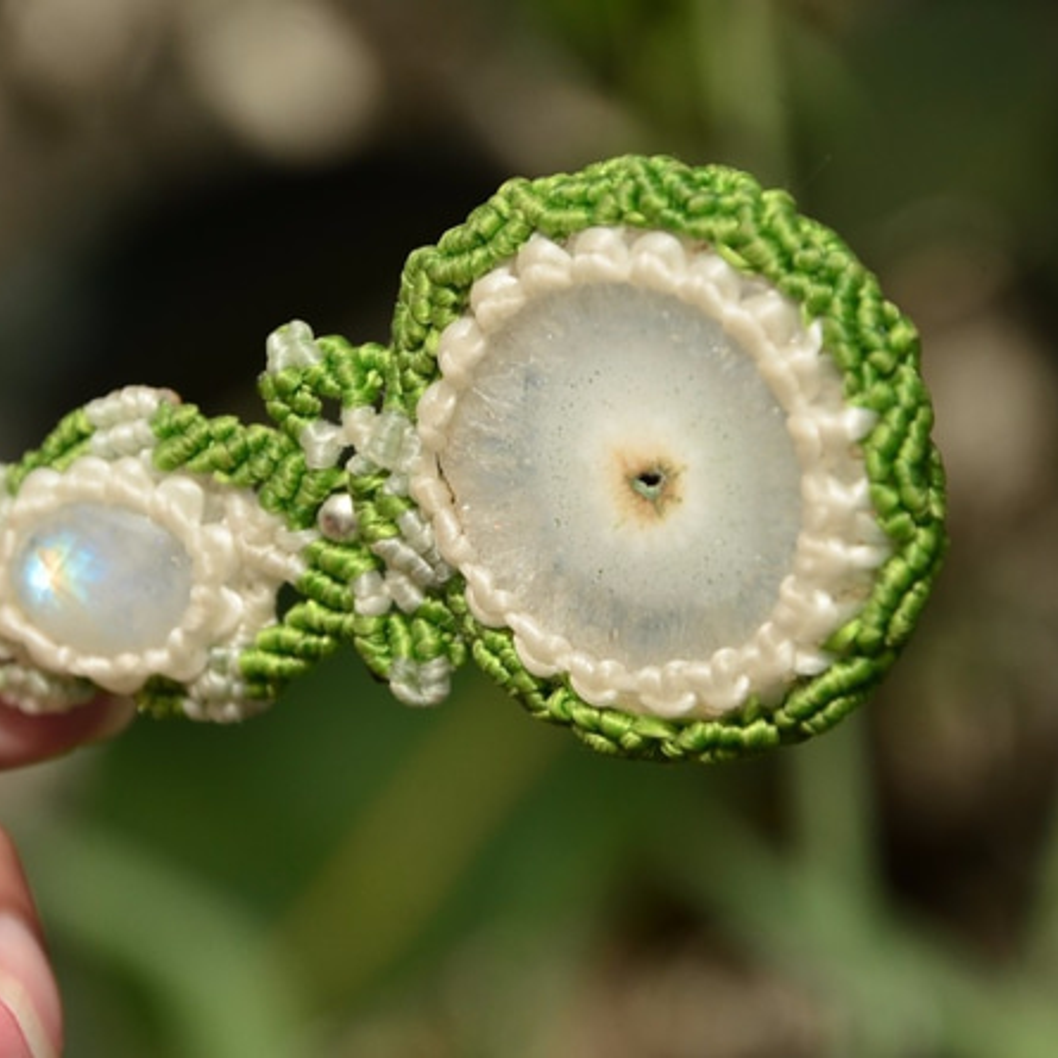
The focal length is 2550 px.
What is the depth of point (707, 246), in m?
0.134
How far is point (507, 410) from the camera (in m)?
0.139
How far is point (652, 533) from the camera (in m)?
0.137
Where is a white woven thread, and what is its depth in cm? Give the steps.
Location: (807, 424)
Opposite edges: (531, 238), (797, 671)
Span in pixels = √((797 − 531)² + (671 − 238)²) = 508 px
Real span ≈ 2.7 cm
Depth = focal length × real span / span in pixels = 2550 × 2.7 / 508 = 13.6 cm
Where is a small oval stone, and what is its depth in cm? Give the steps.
Location: (103, 578)
Opposite edges: (13, 562), (191, 595)
Span in pixels = √((191 − 13)² + (595 − 562)²) = 181 px
Real span ≈ 1.1 cm
Depth = focal length × real span / span in pixels = 2550 × 1.1 / 181 = 15.5 cm
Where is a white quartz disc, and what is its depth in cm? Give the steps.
Location: (647, 471)
Opposite edges: (509, 262), (785, 685)
Span in pixels = √((785 − 509)² + (685 − 262)²) = 505 px
Real span ≈ 2.7 cm
Depth = focal length × real span / span in pixels = 2550 × 2.7 / 505 = 13.6 cm
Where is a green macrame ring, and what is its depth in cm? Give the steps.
Location: (847, 343)
Opposite edges: (595, 167), (852, 709)
Span in pixels = √((852 − 595)² + (709 − 167)²) = 600 px
Real span ≈ 3.2 cm
Depth = focal length × real span / span in pixels = 2550 × 3.2 / 600 = 13.6 cm
